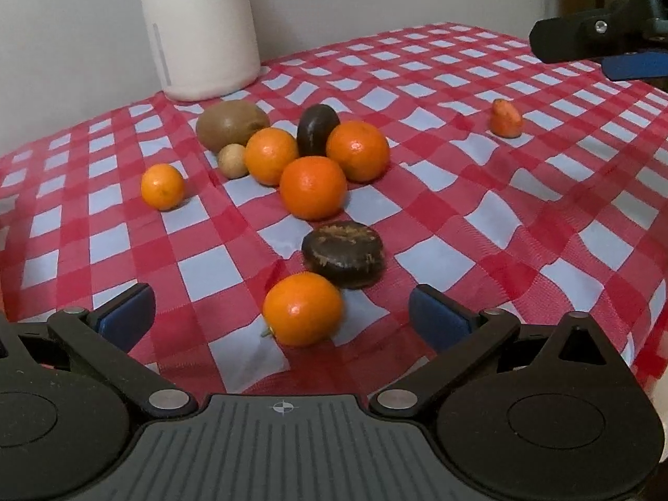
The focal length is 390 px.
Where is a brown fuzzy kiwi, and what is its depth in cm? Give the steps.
Pixel: (233, 124)
Opposite edges: (196, 133), (267, 114)
Span in the image = √((267 - 196)² + (133 - 114)²) = 73 px
Real span ≈ 5.6 cm
Depth = focal length · real span / span in the image = 390 · 5.6 / 73 = 29.9 cm
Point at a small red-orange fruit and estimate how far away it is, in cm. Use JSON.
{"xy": [505, 117], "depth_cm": 26.8}
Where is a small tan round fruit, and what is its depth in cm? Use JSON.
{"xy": [232, 160], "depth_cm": 26.8}
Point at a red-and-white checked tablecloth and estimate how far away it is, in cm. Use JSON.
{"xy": [492, 250], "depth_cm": 18.1}
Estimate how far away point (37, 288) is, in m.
0.209
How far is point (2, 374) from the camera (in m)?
0.056
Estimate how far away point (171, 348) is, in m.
0.167
